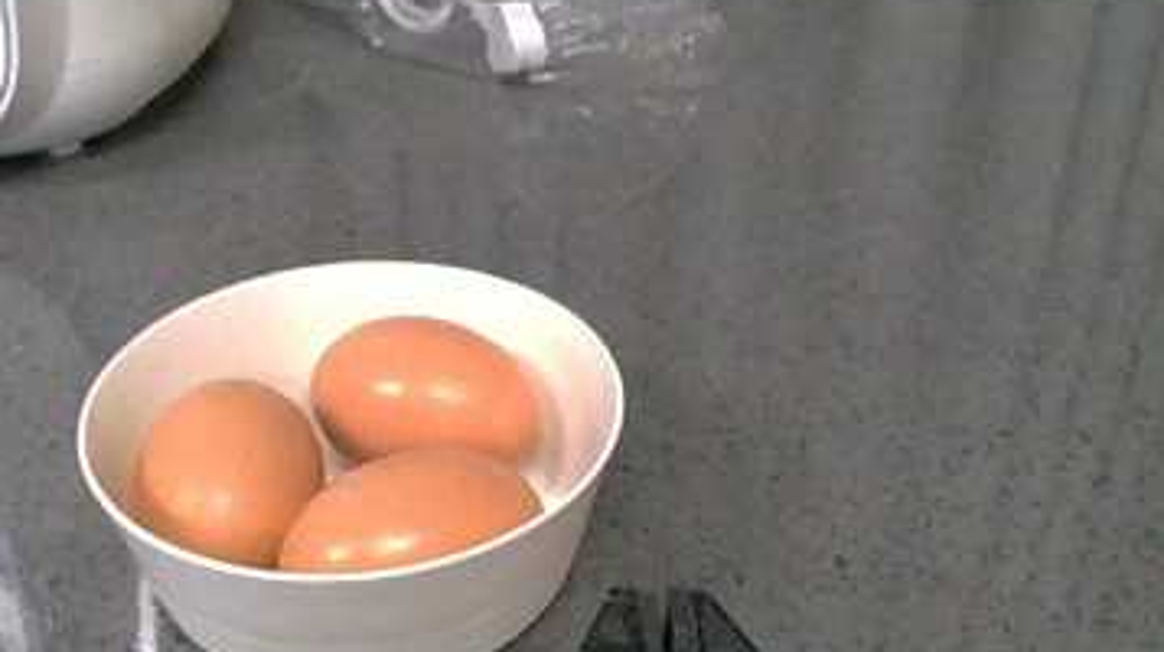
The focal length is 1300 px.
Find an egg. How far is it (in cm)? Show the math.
Position in the image: (412, 506)
Edges: (285, 539), (522, 479)
Size in the image = √((522 - 285)² + (539 - 479)²) = 244 px
True size ≈ 5.0 cm
Distance = focal length · true size / size in the image = 1300 · 5.0 / 244 = 26.6 cm
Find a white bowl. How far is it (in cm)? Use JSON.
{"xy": [370, 630], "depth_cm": 25.0}
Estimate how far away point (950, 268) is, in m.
0.429
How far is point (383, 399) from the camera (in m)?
0.305
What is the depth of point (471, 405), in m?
0.301
